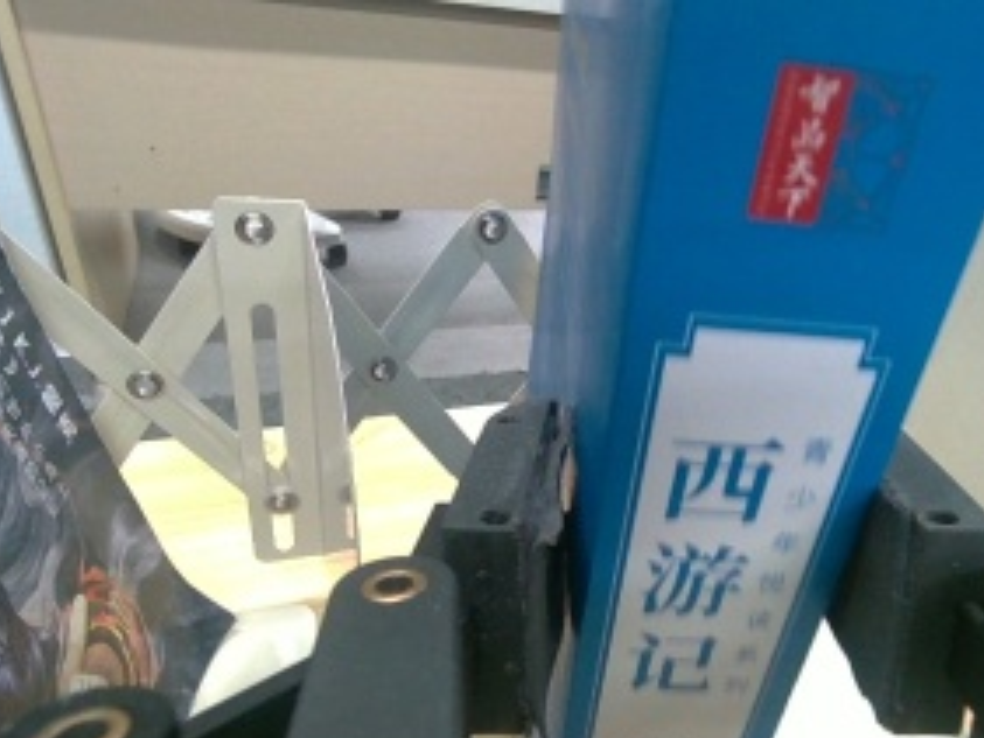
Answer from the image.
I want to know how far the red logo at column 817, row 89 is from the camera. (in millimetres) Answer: Around 57 mm.
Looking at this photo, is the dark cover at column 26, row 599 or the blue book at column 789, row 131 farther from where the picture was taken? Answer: The dark cover is the farther one.
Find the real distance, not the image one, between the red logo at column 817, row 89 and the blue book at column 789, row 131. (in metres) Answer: About 0.004 m, straight-line.
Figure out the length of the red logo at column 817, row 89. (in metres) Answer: I make the red logo at column 817, row 89 about 0.012 m.
